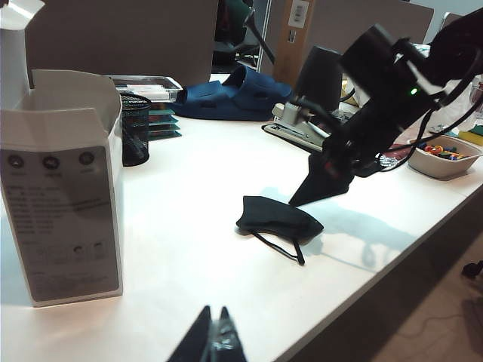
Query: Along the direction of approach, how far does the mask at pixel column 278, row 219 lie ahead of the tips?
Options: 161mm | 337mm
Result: 337mm
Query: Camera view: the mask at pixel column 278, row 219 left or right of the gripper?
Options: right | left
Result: right
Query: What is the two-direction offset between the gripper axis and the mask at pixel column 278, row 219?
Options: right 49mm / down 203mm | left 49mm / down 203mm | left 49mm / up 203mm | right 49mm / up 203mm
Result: right 49mm / down 203mm
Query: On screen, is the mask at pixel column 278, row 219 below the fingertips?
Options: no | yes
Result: no
